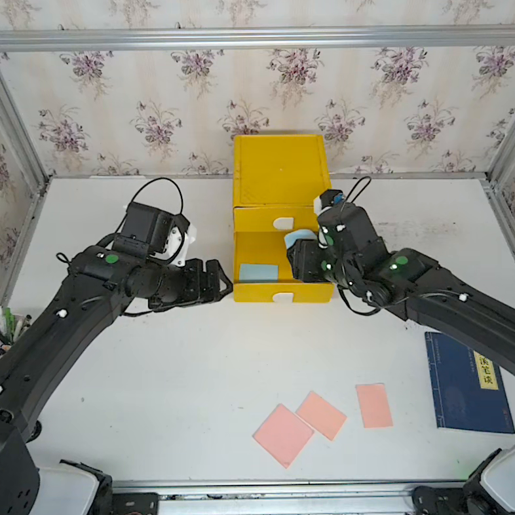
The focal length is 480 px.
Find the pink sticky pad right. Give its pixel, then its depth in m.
(373, 402), 0.877 m
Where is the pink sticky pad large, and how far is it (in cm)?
(283, 434), 83.8 cm
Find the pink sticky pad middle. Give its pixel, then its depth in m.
(317, 412), 0.866 m
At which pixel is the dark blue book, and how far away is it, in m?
(462, 403), 0.860 m
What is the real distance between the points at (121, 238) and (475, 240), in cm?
85.2
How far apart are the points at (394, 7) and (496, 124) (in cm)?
42.3
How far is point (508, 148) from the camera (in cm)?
119.3
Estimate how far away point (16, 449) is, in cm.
41.4
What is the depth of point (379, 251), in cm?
64.8
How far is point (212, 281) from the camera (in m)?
0.71
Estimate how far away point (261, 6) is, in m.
0.95
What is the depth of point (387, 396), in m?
0.88
